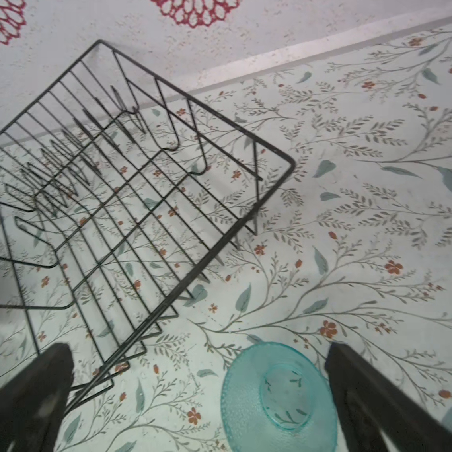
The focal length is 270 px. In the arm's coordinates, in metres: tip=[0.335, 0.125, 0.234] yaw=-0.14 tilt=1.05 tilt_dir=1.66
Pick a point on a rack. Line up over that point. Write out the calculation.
Rack: at (98, 186)
Spot straight below the gripper: (278, 371)
Gap right in the picture ≈ -0.276 m
Gap up in the picture ≈ 0.276 m
Picture right, in the arm's axes = (cos(yaw), sin(yaw)) = (cos(-0.14), sin(-0.14)) = (0.990, -0.140)
Picture up, in the arm's axes = (-sin(yaw), cos(yaw)) = (0.140, 0.990)
Move = gap right * picture right + gap up * picture up = -0.276 * (0.990, -0.140) + 0.276 * (0.140, 0.990) = (-0.235, 0.312) m
New position = tip + move = (0.335, 0.125) + (-0.235, 0.312) = (0.100, 0.437) m
Distance to move = sqrt((-0.235)^2 + 0.312^2) = 0.391 m
Lined up to begin with (within 0.02 m)? 0.391 >= 0.02, so no
